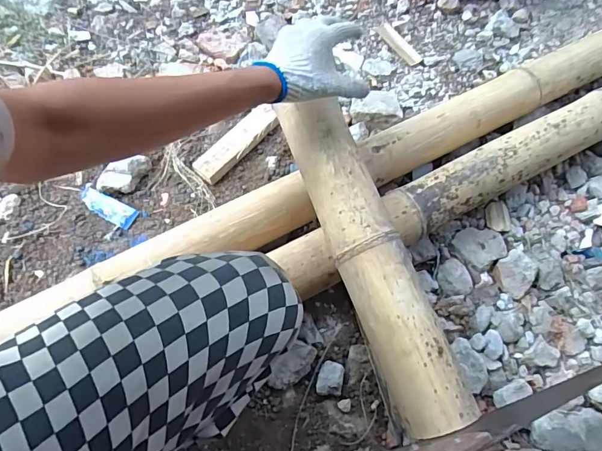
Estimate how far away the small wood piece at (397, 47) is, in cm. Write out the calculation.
Endpoints: (379, 25), (419, 65)
True size: about 13.0 cm
Size in pixels = sqrt((419 - 379)^2 + (65 - 25)^2) = 57 px
Focal length: about 420 px
Depth = focal length * true size / size in pixels = 420 * 13.0 / 57 = 95.8 cm
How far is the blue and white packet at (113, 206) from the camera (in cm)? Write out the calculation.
Endpoints: (80, 194), (134, 222)
True size: about 11.1 cm
Size in pixels = sqrt((134 - 80)^2 + (222 - 194)^2) = 61 px
Depth = focal length * true size / size in pixels = 420 * 11.1 / 61 = 76.4 cm
